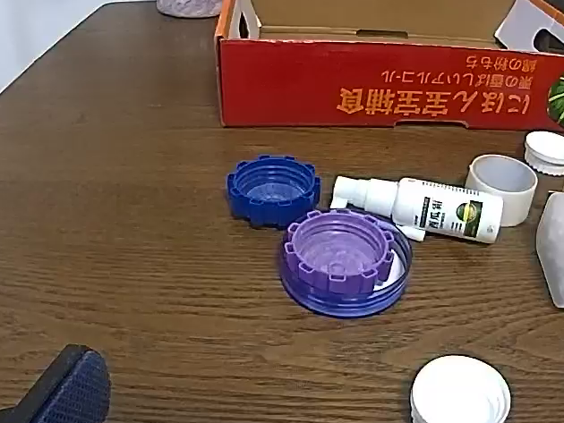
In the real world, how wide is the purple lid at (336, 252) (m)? 0.053 meters
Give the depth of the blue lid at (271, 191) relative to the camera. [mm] 317 millimeters
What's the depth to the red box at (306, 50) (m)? 0.372 meters
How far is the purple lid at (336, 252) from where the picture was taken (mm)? 270 millimeters
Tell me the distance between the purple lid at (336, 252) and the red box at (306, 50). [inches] 6.4 inches
